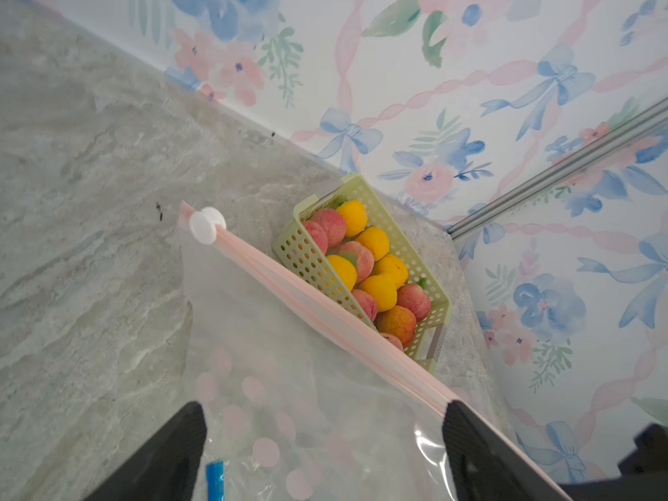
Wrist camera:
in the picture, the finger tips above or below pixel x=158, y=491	Above.
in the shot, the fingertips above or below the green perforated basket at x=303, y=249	Below.
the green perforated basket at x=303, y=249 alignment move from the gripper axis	0.031 meters to the left, 0.089 meters down.
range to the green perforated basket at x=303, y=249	0.390 meters.
